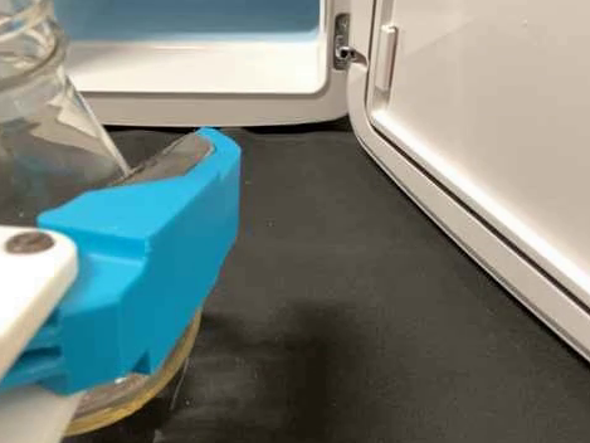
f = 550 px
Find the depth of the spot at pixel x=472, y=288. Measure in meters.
The spot at pixel x=472, y=288 appears at a camera distance of 0.262 m.
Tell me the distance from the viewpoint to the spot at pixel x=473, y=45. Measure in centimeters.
The distance from the camera to the spot at pixel x=473, y=45 is 24.3 cm.
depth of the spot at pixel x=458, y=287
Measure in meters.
In this image, the depth of the spot at pixel x=458, y=287 is roughly 0.262 m.
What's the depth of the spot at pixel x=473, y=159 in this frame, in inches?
The depth of the spot at pixel x=473, y=159 is 10.2 in.
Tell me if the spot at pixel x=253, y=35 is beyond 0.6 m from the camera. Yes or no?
no
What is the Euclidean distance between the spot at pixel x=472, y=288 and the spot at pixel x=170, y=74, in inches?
Between the spot at pixel x=472, y=288 and the spot at pixel x=170, y=74, the distance is 9.9 in.
